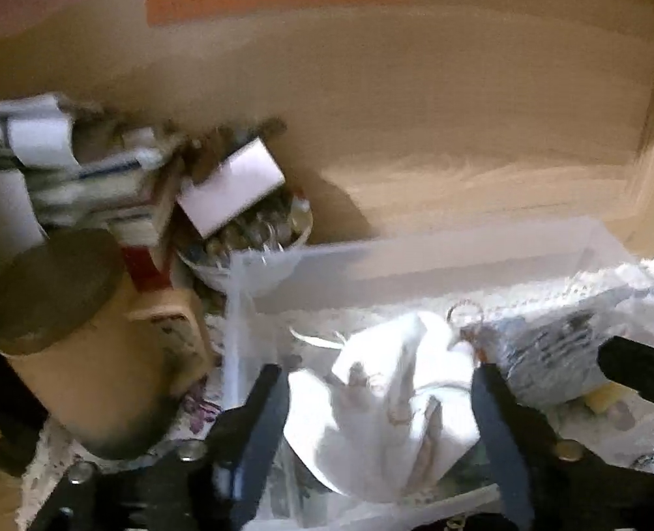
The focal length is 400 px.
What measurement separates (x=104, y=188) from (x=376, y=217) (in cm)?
25.1

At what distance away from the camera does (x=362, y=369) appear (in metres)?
0.157

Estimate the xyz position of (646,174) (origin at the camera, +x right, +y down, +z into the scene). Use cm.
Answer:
(38.3, -11.6, 36.4)

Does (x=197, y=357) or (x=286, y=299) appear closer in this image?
(x=197, y=357)

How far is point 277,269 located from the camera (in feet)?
0.761

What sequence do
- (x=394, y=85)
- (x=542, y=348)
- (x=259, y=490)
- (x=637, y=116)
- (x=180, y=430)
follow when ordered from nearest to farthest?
(x=259, y=490) < (x=542, y=348) < (x=180, y=430) < (x=394, y=85) < (x=637, y=116)

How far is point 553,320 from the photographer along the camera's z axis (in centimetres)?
19.9

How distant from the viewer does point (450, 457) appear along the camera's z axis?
15.4 cm

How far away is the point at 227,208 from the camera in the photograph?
0.876ft

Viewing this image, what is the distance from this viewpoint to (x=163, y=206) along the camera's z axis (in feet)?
0.805

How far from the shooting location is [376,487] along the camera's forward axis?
0.436 feet

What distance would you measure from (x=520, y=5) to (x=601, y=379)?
12.17 inches

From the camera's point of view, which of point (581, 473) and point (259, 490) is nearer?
point (581, 473)

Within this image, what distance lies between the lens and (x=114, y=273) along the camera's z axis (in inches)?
6.77

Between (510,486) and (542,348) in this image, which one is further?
(542,348)

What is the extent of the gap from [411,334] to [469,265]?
119 mm

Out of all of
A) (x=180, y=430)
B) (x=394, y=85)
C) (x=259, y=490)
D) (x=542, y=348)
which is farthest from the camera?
(x=394, y=85)

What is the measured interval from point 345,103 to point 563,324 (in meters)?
0.236

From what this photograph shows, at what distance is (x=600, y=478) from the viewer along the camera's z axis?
59mm

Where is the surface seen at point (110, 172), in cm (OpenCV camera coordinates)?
(-12.8, -5.4, 20.6)

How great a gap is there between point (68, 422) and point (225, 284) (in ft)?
0.468

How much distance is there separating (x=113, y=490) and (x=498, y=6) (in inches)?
15.23

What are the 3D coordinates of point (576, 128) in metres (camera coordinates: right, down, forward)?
(0.259, -0.149, 0.347)
